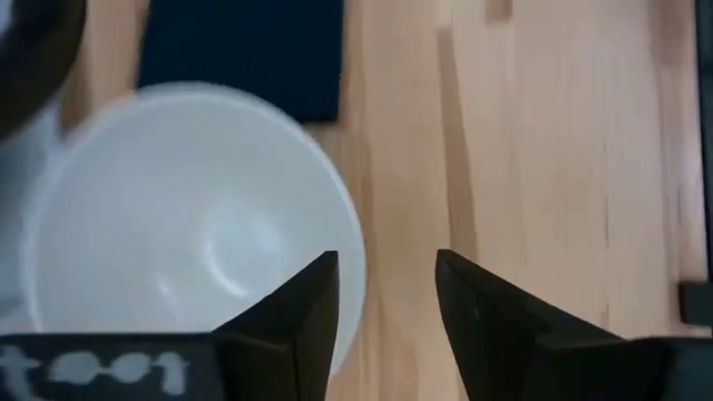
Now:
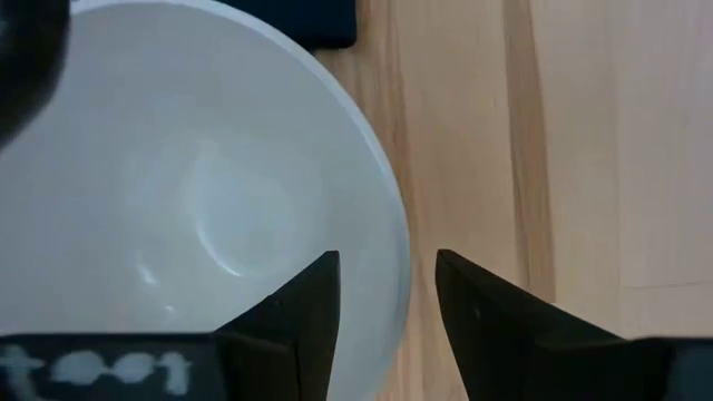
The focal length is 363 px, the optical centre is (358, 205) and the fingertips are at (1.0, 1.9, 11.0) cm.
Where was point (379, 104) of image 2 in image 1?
[352, 166]
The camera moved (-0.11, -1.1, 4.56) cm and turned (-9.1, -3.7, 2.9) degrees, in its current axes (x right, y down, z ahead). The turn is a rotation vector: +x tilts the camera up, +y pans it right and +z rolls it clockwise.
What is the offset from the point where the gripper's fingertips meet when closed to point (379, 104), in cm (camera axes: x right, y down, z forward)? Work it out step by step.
In image 1: (352, 166)
Lens distortion: small
Without the rotation = (352, 166) rotated by (9.1, 3.7, -2.9) degrees = (372, 106)
Shift in x = 372 - 379 = -7 px, too small to triangulate
Depth by eye ≈ 16.2 cm
Right of the camera = (x - centre x) · depth / focal length = (379 - 358) · 16.2 / 363 = 0.9 cm
Down from the camera = (y - centre y) · depth / focal length = (104 - 205) · 16.2 / 363 = -4.5 cm
Offset = (right, down, depth) - fingertips = (0.9, -4.5, 16.2) - (1.0, 1.9, 11.0) = (-0.1, -6.4, 5.2) cm
Would closing now pinch that exact spot? no
